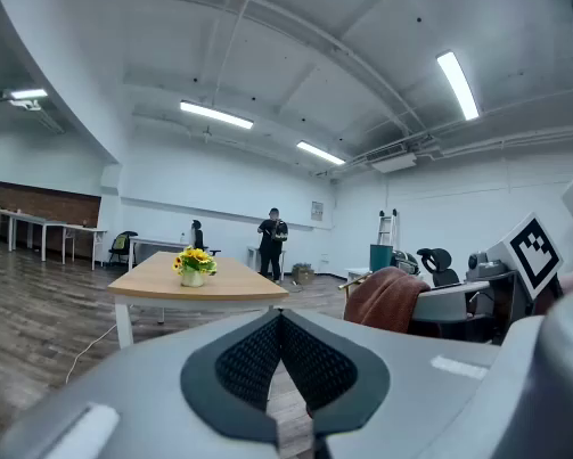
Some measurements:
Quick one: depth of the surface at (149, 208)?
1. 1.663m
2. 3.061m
2

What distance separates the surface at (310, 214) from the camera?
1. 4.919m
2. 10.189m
1

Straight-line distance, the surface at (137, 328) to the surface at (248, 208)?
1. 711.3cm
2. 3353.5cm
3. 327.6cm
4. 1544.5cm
3

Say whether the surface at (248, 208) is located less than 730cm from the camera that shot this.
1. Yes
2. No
1

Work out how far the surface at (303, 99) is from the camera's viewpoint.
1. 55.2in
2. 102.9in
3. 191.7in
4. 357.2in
2

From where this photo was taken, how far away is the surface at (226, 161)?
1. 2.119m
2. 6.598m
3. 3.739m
3

